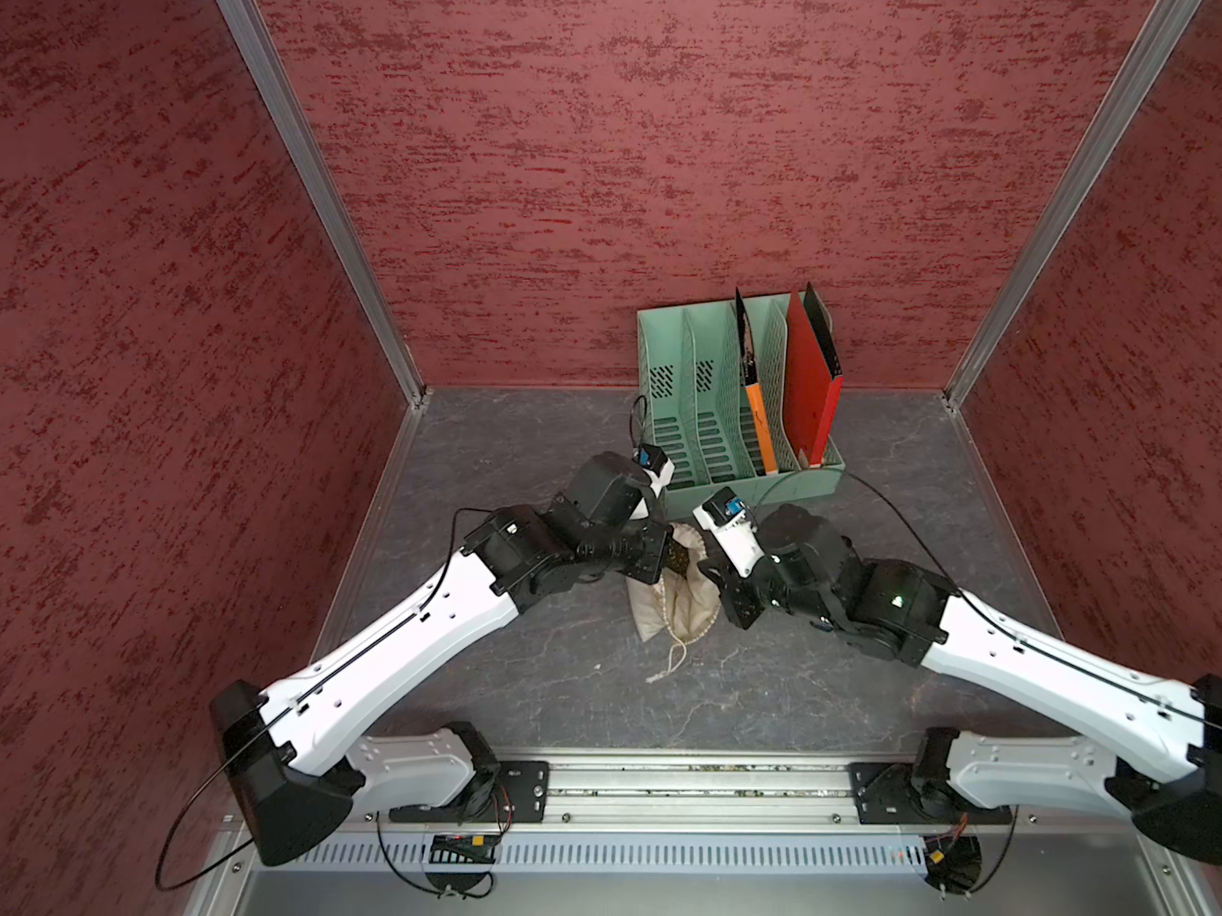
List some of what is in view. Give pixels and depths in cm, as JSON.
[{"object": "orange folder", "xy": [744, 325], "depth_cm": 90.7}]
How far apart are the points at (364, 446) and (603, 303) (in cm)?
52.9
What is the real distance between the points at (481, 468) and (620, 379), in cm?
35.9
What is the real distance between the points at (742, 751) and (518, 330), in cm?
85.2
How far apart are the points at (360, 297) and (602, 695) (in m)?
0.825
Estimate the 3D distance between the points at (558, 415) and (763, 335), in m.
0.452
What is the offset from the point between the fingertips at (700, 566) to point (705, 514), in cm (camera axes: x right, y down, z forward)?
-0.1, -7.7, -9.3
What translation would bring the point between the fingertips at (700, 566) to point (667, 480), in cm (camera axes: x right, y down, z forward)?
-4.2, -11.2, -5.4
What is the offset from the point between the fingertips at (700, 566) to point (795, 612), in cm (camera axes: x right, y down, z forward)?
8.6, 1.5, -13.9
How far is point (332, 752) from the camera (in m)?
0.408
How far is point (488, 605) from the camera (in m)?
0.450
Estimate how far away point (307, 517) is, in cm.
89.5
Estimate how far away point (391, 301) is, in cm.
110.0
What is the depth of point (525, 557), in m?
0.471
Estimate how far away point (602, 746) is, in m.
0.798
